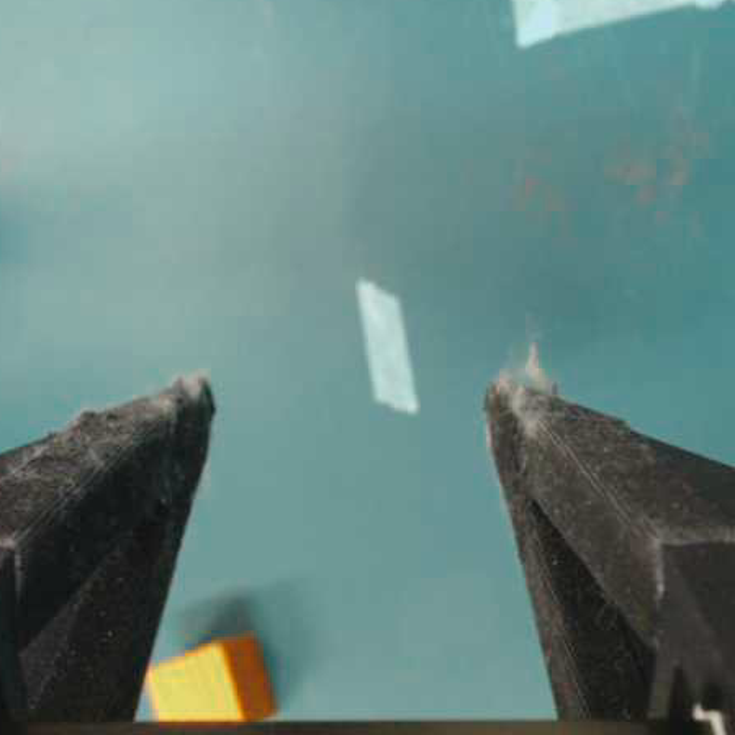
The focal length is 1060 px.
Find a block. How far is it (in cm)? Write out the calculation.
Pixel: (208, 680)
Edges: (148, 702), (267, 673)
Apparent size = √((267 − 148)² + (702 − 673)²) = 122 px
True size ≈ 3.5 cm
Depth = focal length × true size / apparent size = 1060 × 3.5 / 122 = 30.4 cm
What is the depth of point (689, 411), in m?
0.300
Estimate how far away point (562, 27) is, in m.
0.331
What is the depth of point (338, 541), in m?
0.319
